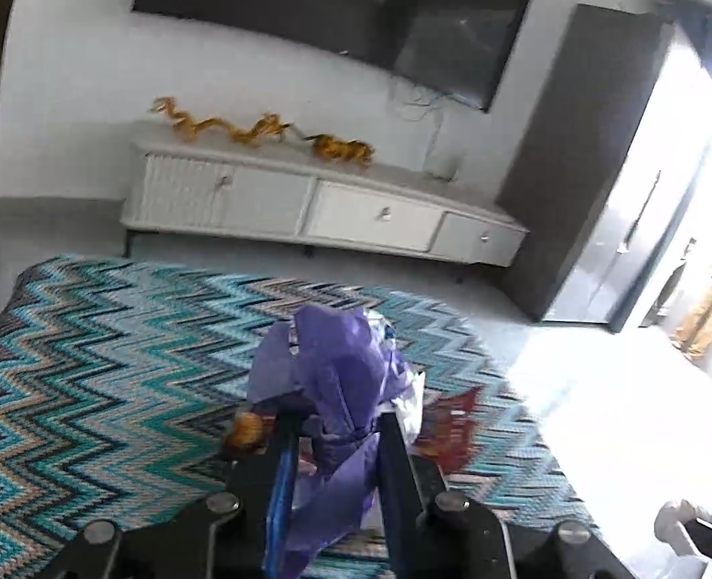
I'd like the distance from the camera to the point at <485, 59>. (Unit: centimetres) 157.8
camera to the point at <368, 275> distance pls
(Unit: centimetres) 168.0
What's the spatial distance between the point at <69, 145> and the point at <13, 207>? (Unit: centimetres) 34.0
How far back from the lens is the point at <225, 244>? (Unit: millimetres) 1470
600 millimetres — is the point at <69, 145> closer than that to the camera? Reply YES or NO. NO
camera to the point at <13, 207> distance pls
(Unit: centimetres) 113.8
